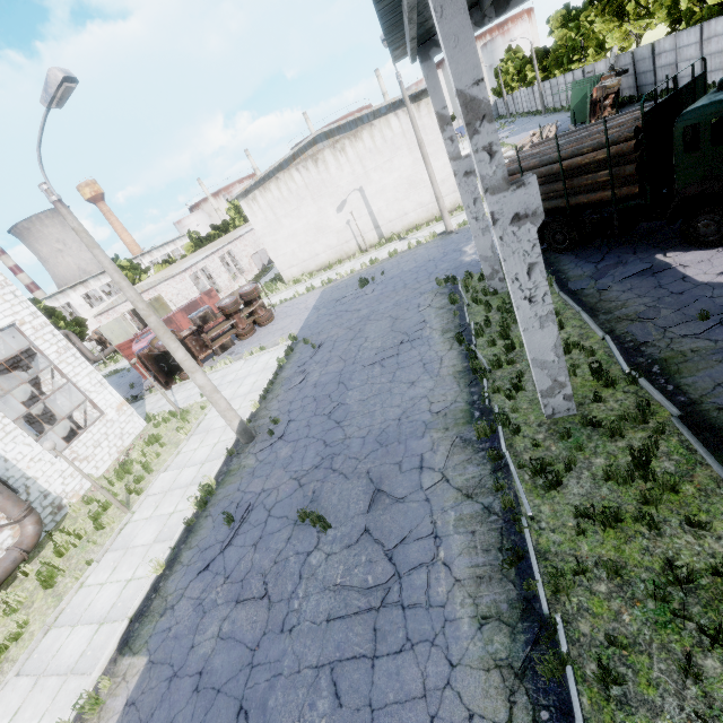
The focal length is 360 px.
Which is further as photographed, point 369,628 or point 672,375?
point 672,375

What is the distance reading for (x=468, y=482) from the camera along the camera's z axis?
24.3ft

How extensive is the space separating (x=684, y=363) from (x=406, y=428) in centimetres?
616

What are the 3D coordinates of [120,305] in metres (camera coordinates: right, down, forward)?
(-24.89, -5.77, 37.31)

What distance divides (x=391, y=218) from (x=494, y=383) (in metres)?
22.6

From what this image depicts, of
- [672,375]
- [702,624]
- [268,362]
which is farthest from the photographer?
[268,362]

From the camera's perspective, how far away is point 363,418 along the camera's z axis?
35.6 ft

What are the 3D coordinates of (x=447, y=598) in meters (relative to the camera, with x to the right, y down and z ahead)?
(1.39, 3.82, 5.83)

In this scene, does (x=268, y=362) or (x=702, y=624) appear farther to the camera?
(x=268, y=362)

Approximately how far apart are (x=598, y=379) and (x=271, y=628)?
8416 mm

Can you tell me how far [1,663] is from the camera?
358 inches

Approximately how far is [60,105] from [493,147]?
9.19m

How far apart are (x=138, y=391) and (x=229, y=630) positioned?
73.5ft

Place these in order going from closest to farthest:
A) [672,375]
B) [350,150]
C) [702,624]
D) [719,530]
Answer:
[702,624], [719,530], [672,375], [350,150]

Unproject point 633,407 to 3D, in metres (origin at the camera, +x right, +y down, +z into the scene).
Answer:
(5.40, 0.91, 7.18)

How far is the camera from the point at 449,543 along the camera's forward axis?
21.5 ft

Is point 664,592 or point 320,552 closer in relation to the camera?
point 664,592

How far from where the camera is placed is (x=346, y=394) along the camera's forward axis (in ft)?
40.8

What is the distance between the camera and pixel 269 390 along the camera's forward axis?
15.4m

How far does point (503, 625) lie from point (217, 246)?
45.5 meters

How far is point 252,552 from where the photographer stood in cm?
844

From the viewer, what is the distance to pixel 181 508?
1118 cm

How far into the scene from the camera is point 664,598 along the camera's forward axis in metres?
4.60
